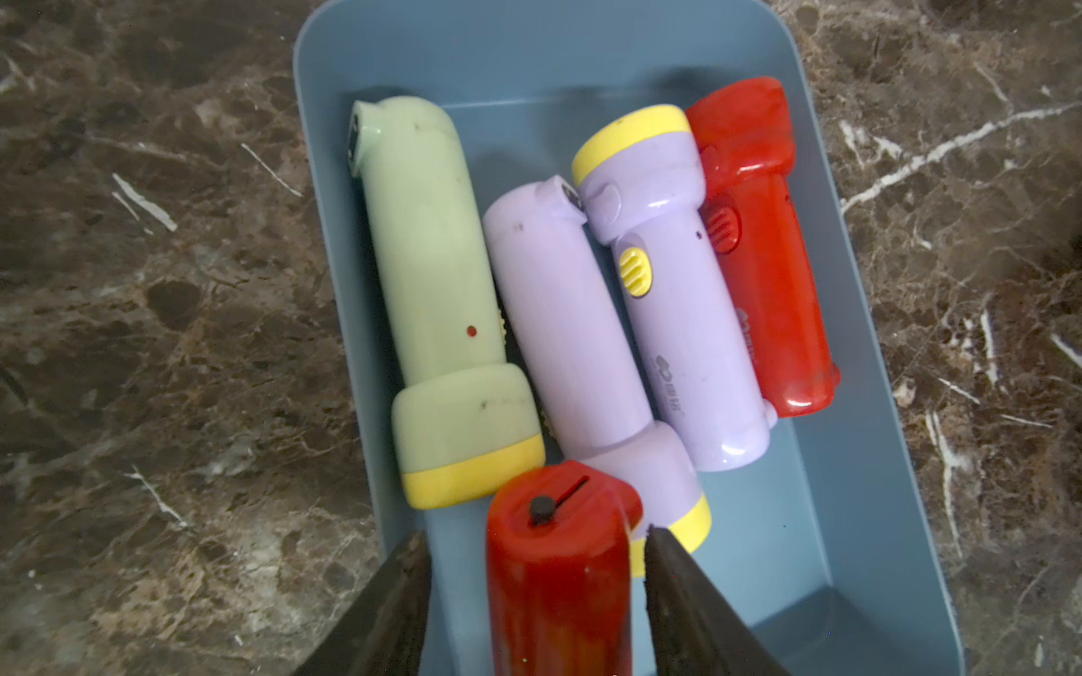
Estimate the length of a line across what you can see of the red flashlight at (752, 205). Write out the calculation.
Physical size ≈ 12.0 cm
Edges: (730, 86), (793, 415)
Size in the image = √((793 − 730)² + (415 − 86)²) = 335 px
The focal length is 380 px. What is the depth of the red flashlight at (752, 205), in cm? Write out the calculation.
Depth = focal length × physical size / size in the image = 380 × 12.0 / 335 = 13.6 cm
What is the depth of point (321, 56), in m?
0.118
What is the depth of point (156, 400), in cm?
12.9
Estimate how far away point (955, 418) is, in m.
0.206
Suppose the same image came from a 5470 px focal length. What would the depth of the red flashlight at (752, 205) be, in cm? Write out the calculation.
Depth = focal length × physical size / size in the image = 5470 × 12.0 / 335 = 195.9 cm
